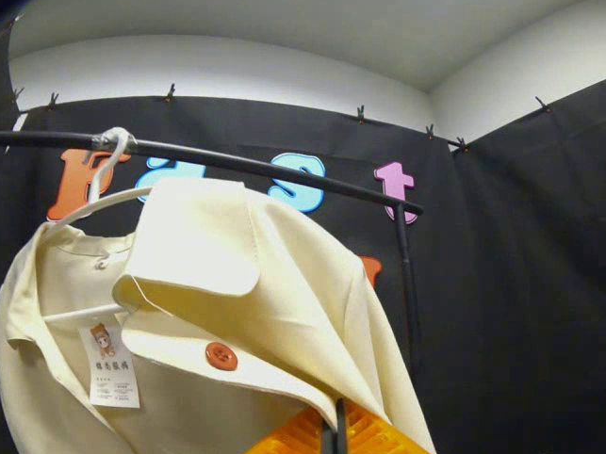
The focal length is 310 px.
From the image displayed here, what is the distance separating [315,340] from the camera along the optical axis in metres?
0.134

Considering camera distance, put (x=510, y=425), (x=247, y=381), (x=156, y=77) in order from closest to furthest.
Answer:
(x=247, y=381) → (x=510, y=425) → (x=156, y=77)

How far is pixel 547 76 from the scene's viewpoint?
4.068 feet

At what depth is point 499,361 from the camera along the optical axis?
1.016 meters

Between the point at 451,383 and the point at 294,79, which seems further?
the point at 294,79

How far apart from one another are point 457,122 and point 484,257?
135.3cm

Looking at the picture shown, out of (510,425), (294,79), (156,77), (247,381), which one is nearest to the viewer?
(247,381)

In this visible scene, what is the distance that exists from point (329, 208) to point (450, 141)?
93.7 cm

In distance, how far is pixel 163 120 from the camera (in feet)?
3.257

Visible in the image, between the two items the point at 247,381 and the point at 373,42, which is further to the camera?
the point at 373,42

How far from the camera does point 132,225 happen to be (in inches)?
33.24

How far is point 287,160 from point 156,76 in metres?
1.232

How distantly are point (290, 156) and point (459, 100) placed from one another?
1766mm

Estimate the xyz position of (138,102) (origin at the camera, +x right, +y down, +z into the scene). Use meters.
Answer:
(-0.656, -0.576, 0.971)

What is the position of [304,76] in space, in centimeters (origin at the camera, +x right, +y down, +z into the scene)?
(-1.1, -124.9, 195.3)

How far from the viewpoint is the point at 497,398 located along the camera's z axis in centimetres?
94.4

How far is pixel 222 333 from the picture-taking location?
149 millimetres

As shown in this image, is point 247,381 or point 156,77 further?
point 156,77

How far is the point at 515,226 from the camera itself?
3.709 feet

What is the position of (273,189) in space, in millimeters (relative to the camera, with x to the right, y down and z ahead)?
(-101, -146, 1026)

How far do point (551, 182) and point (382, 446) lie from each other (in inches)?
56.97

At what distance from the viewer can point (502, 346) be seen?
102.9cm

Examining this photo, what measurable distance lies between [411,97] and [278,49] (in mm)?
1193
